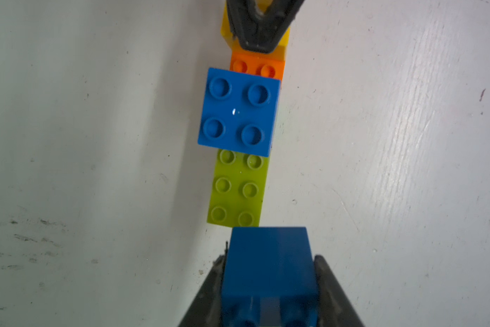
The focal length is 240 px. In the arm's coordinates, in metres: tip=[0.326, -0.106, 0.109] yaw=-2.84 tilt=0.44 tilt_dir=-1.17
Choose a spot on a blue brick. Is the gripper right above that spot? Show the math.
Blue brick: at (268, 277)
Spot straight below the gripper: (271, 267)
Gap right in the picture ≈ -0.001 m
Gap up in the picture ≈ 0.007 m (as if seen from straight overhead; perspective puts the point's pixel below the landing spot)
Picture right, in the arm's axes = (cos(yaw), sin(yaw)) = (cos(-2.84), sin(-2.84)) = (-0.955, -0.297)
Picture up, in the arm's axes = (-sin(yaw), cos(yaw)) = (0.297, -0.955)
Move = gap right · picture right + gap up · picture up = -0.001 · (-0.955, -0.297) + 0.007 · (0.297, -0.955) = (0.003, -0.006) m
New position = tip + move = (0.326, -0.106) + (0.003, -0.006) = (0.329, -0.112) m
Length of the move = √(0.003² + (-0.006)²) = 0.007 m
Lined up (within 0.02 m)? 0.007 < 0.02, so yes
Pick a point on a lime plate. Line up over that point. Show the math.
Lime plate: at (238, 188)
Spot straight below the gripper: (271, 267)
Gap right in the picture ≈ -0.022 m
Gap up in the picture ≈ 0.018 m
Picture right, in the arm's axes = (cos(yaw), sin(yaw)) = (cos(-2.84), sin(-2.84)) = (-0.955, -0.297)
Picture up, in the arm's axes = (-sin(yaw), cos(yaw)) = (0.297, -0.955)
Move = gap right · picture right + gap up · picture up = -0.022 · (-0.955, -0.297) + 0.018 · (0.297, -0.955) = (0.026, -0.011) m
New position = tip + move = (0.326, -0.106) + (0.026, -0.011) = (0.352, -0.117) m
Length of the move = √(0.026² + (-0.011)²) = 0.028 m
Lined up already (within 0.02 m)? 0.028 ≥ 0.02, so no
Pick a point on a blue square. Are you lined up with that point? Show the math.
Blue square: at (239, 111)
Spot straight below the gripper: (271, 267)
Gap right in the picture ≈ -0.017 m
Gap up in the picture ≈ 0.060 m
Picture right, in the arm's axes = (cos(yaw), sin(yaw)) = (cos(-2.84), sin(-2.84)) = (-0.955, -0.297)
Picture up, in the arm's axes = (-sin(yaw), cos(yaw)) = (0.297, -0.955)
Move = gap right · picture right + gap up · picture up = -0.017 · (-0.955, -0.297) + 0.060 · (0.297, -0.955) = (0.034, -0.052) m
New position = tip + move = (0.326, -0.106) + (0.034, -0.052) = (0.360, -0.158) m
Length of the move = √(0.034² + (-0.052)²) = 0.062 m
Lined up (within 0.02 m)? 0.062 ≥ 0.02, so no
